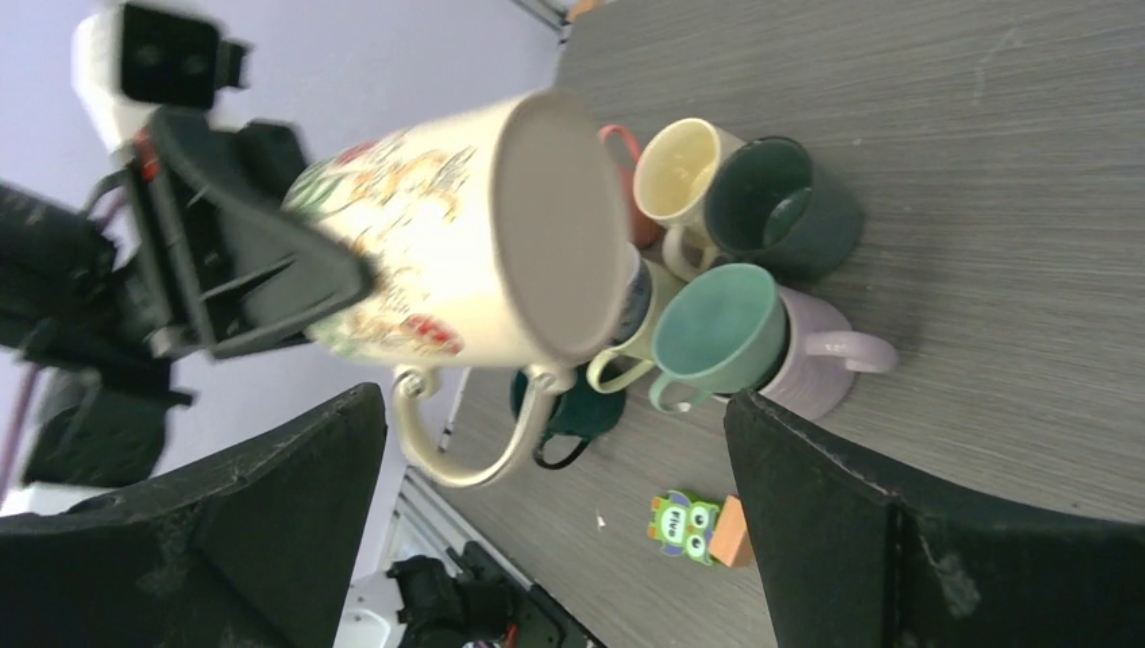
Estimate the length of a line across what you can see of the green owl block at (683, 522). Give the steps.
Physical size ≈ 5.2 cm
Edge pixels: (677, 555), (689, 494)
Size in pixels = √((689 - 677)² + (555 - 494)²) = 62 px
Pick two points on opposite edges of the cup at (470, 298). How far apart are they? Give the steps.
Physical size ≈ 13.2 cm
Edge pixels: (316, 342), (627, 254)
Size in pixels = √((627 - 316)² + (342 - 254)²) = 323 px
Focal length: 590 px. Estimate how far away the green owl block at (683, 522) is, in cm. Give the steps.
Distance = focal length × physical size / size in pixels = 590 × 5.2 / 62 = 49.5 cm
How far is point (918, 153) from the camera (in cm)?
42.8
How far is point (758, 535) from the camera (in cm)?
12.6
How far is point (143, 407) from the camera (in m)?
0.302
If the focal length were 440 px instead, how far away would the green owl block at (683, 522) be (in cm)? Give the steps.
Distance = focal length × physical size / size in pixels = 440 × 5.2 / 62 = 36.9 cm
